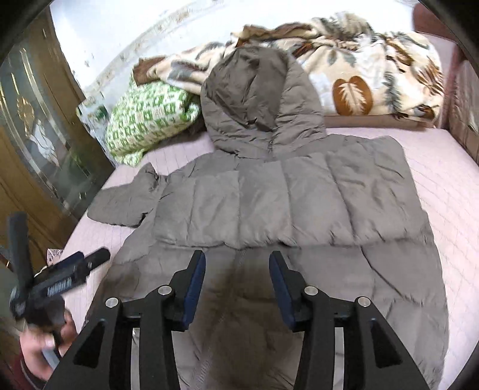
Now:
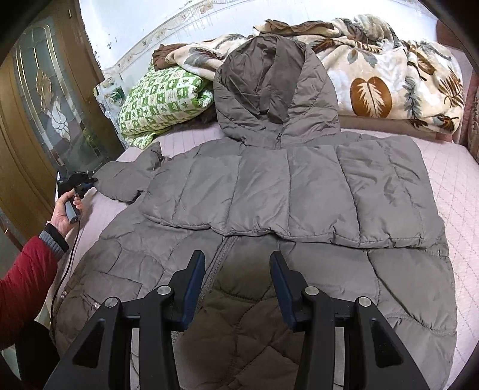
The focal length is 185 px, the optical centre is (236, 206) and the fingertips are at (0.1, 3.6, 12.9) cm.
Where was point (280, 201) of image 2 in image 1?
[283, 213]
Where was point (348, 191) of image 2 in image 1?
[340, 198]
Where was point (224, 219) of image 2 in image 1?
[236, 235]
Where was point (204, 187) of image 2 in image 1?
[211, 207]
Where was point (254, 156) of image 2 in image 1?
[252, 172]
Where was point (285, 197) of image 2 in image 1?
[287, 209]
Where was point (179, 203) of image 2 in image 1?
[191, 224]
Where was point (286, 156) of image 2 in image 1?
[281, 169]
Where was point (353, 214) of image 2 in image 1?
[347, 218]
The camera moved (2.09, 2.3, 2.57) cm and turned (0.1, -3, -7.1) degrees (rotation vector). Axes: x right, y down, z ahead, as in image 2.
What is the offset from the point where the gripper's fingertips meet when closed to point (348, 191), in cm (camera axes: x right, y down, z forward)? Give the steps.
Match in image 1: (340, 198)
Lens distortion: too large to triangulate
Depth by eye ≈ 16.9 cm
Right of the camera ≈ 11.8 cm
Down from the camera ≈ -1.6 cm
From the fingertips = (right, down, depth) - fingertips = (11.8, -1.6, 16.9) - (0.1, 3.6, 12.9) = (11.7, -5.2, 4.0) cm
Would the fingertips close on that exact spot? no
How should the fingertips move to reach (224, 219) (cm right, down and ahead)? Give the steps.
Match in image 1: (236, 235)
Lens distortion: small
With the camera's turn undone = (236, 235) rotated by (-0.1, 3, 7.1) degrees = (242, 236)
Shift in x = 242 - 224 = 18 px
Pixels from centre = 242 - 236 = 6 px
Depth = (focal length · move right - pixels from centre · move ahead) / shift = (185 · 2.09 - 6 · 2.57) / 18 = (386.65 - 15.42) / 18 = 371.23 / 18 = 20.6 cm
Right of the camera = (x - centre x) · depth / focal length = (224 - 236) · 20.6 / 185 = -1.3 cm
Down from the camera = (y - centre y) · depth / focal length = (219 - 206) · 20.6 / 185 = 1.4 cm
From the fingertips = (right, down, depth) - fingertips = (-1.3, 1.4, 20.6) - (0.1, 3.6, 12.9) = (-1.4, -2.2, 7.7) cm
Would the fingertips close on that exact spot? no
